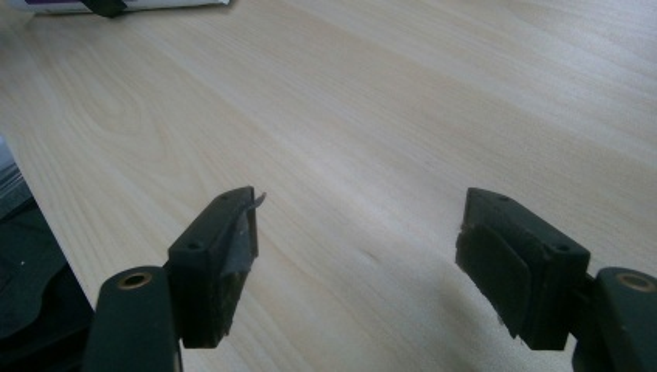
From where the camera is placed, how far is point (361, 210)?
147 millimetres

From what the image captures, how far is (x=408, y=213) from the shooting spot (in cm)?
14.3

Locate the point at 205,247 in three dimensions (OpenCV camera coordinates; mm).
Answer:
(-24, 12, 67)

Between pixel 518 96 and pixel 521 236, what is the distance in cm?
11.3

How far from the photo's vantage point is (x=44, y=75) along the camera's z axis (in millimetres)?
238

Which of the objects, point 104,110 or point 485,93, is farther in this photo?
point 104,110

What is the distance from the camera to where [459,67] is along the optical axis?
175 millimetres

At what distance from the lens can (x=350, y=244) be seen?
0.14 metres

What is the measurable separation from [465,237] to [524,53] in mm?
129

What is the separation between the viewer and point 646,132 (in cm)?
14.1

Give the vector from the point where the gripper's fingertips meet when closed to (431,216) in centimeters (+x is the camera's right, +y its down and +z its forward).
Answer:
(3.4, 0.6, 2.8)

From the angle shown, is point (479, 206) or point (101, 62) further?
point (101, 62)

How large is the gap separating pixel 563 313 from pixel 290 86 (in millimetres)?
163

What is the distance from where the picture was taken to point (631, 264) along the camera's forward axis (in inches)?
4.70

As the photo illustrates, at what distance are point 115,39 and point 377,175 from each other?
0.22 meters

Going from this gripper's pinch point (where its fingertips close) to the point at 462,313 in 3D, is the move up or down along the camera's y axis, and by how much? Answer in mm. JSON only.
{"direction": "down", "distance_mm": 40}

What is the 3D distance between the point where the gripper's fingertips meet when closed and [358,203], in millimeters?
37

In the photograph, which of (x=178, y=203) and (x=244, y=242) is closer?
(x=244, y=242)

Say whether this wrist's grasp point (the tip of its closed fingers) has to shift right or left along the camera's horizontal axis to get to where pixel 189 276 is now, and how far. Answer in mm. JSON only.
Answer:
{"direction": "left", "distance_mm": 36}

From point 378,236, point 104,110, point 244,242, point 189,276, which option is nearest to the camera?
point 189,276

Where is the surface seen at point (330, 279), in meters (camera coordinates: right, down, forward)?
(0.001, 0.038, 0.135)

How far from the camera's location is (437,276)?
129 mm

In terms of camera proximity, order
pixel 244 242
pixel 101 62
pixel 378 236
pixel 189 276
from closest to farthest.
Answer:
pixel 189 276 → pixel 244 242 → pixel 378 236 → pixel 101 62

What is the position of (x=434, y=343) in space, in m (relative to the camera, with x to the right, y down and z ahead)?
(0.038, 0.056, 0.118)

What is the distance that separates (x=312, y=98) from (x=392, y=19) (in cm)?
7.4

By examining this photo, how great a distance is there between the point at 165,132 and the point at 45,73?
129mm

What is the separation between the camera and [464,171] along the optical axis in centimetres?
14.8
